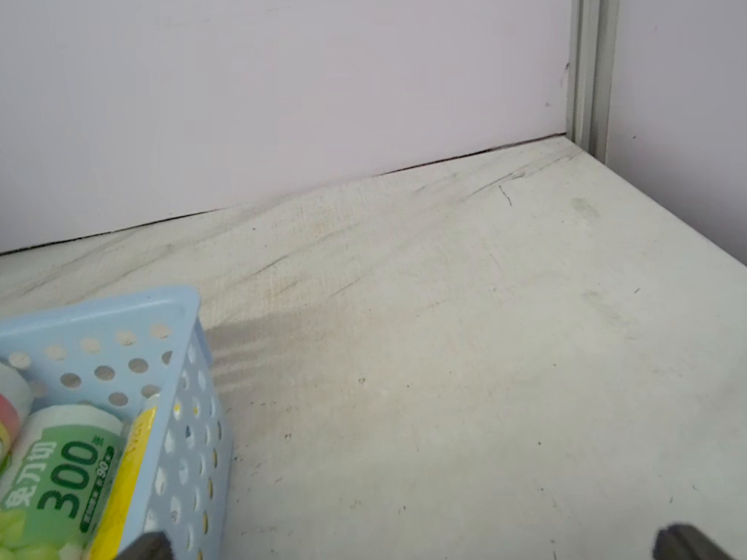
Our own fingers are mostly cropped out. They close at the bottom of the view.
Q1. Along the approach direction, how far must the gripper still advance to reach the basket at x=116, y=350? Give it in mm.
A1. That'd be 123 mm.

Q2. Is the white-green roll at x=17, y=554 less than 400 mm from where the fingers end? (Y/N)
A2. Y.

Q3. Tell me the sideways offset of the basket relative to the end effector. Give it in mm.
A3. Looks like 135 mm left.

